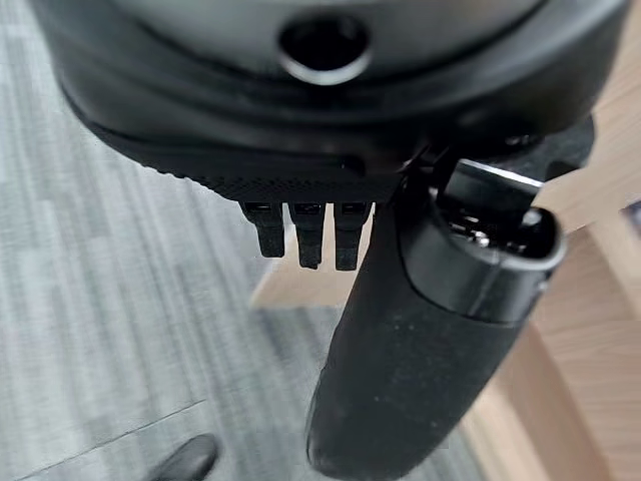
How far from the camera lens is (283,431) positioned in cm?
56.3

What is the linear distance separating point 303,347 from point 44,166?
615mm

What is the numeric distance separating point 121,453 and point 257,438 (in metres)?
0.209

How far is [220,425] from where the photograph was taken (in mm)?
530

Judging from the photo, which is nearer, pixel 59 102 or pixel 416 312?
pixel 416 312

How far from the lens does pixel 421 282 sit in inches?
2.41

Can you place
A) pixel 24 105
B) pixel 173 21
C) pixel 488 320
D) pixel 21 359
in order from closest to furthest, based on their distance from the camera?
1. pixel 173 21
2. pixel 488 320
3. pixel 21 359
4. pixel 24 105

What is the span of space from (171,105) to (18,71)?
3.083ft

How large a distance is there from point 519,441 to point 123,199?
0.979 metres

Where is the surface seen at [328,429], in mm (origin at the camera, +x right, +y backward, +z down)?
(-2, -92, 53)

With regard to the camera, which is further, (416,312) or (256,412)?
(256,412)

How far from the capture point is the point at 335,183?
0.071 meters

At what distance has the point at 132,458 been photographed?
471 millimetres

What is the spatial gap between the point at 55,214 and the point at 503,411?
3.251ft

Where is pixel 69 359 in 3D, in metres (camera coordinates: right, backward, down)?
(-0.430, -0.487, 0.173)

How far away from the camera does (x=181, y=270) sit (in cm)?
60.2

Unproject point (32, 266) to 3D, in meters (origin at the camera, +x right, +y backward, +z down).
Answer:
(-0.518, -0.513, 0.023)

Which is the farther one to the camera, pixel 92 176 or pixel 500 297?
pixel 92 176

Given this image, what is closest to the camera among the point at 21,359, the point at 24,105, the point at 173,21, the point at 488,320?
the point at 173,21

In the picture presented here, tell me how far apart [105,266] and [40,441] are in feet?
0.922

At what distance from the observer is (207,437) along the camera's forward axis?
517 mm

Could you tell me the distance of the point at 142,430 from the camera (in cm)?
48.8

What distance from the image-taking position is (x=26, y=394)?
0.451m
